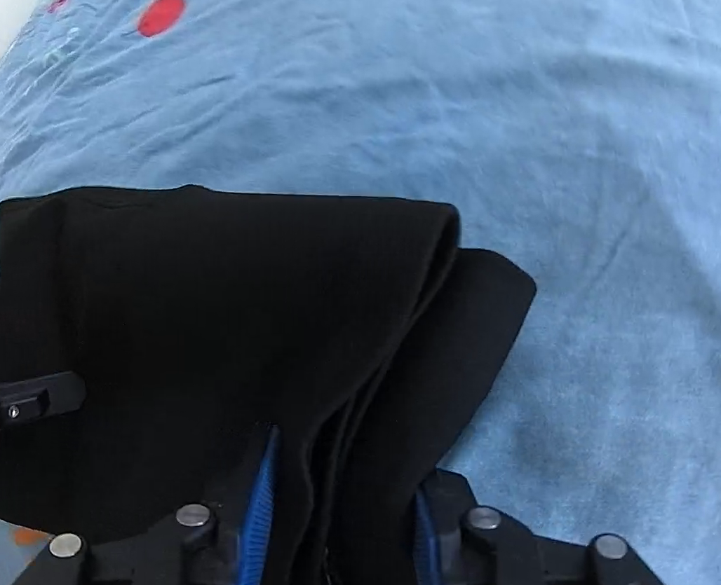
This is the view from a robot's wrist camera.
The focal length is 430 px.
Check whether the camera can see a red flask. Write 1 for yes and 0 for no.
0
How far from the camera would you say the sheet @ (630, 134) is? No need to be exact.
136 millimetres
